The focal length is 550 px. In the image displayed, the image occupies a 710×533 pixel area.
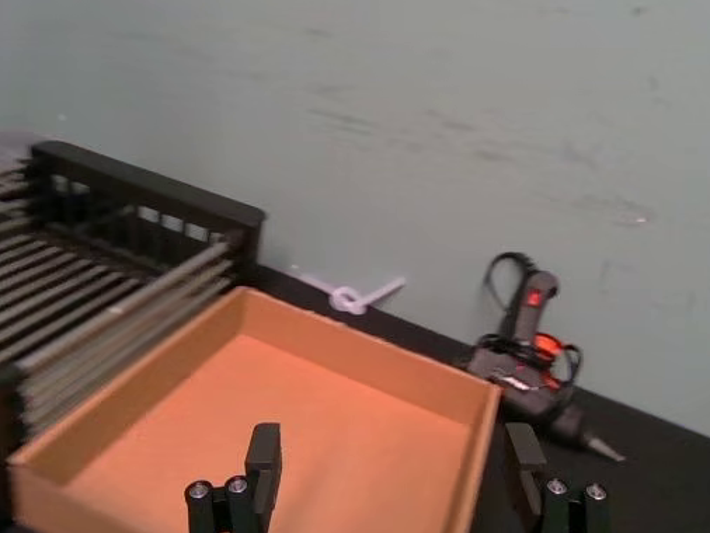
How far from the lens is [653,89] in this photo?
35.8 centimetres

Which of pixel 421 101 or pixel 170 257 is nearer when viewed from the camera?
pixel 421 101

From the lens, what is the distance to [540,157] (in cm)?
40.3

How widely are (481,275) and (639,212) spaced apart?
128 millimetres

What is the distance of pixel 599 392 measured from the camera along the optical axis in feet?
1.469

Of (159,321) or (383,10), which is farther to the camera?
(383,10)

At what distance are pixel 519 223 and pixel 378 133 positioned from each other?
13.5 centimetres

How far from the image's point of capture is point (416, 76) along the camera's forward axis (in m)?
0.423

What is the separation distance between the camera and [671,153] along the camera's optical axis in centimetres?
36.6

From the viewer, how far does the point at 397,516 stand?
1.010 feet

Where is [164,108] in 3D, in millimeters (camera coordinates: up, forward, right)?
(151, 535, -182)

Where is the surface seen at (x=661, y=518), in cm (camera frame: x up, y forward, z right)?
(-16.1, 34.2, 19.6)

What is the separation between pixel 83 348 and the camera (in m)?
0.282

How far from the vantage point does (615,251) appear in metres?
0.403

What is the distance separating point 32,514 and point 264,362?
178mm

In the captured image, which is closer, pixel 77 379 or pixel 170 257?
pixel 77 379

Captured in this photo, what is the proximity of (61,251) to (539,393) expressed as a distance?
0.401 metres

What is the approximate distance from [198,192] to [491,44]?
0.814ft

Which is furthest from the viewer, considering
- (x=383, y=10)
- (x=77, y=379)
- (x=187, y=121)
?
(x=187, y=121)

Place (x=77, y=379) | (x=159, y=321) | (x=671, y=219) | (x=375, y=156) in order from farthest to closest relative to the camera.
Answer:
(x=375, y=156) > (x=671, y=219) > (x=159, y=321) > (x=77, y=379)

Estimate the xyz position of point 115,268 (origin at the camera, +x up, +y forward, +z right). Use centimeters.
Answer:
(-0.2, 46.0, -19.7)

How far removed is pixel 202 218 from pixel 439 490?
257mm

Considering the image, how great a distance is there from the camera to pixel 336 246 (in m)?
0.505
